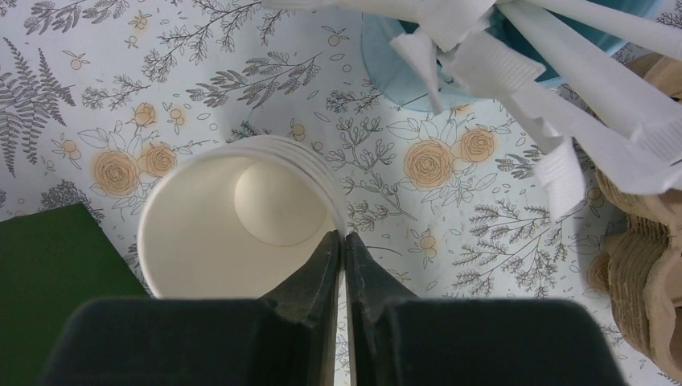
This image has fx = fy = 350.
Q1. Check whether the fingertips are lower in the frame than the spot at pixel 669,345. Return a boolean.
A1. False.

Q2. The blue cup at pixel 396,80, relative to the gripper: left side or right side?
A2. Right.

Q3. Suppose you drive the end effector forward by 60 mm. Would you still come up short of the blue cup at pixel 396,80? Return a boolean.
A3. True

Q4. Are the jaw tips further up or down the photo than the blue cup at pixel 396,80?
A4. Down.

